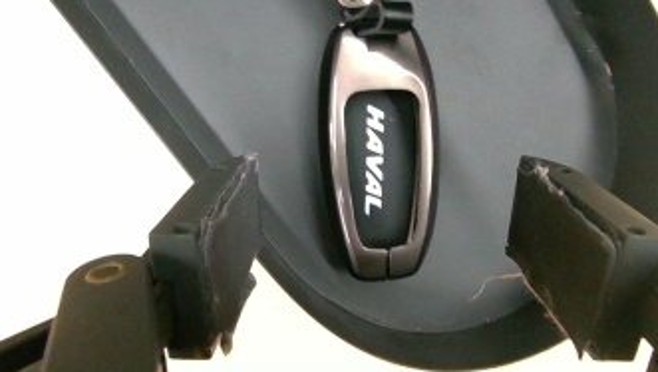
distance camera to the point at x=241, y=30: 15cm
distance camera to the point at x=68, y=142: 15cm
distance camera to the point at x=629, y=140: 16cm
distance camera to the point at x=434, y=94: 14cm
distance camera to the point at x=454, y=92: 16cm
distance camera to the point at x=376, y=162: 15cm
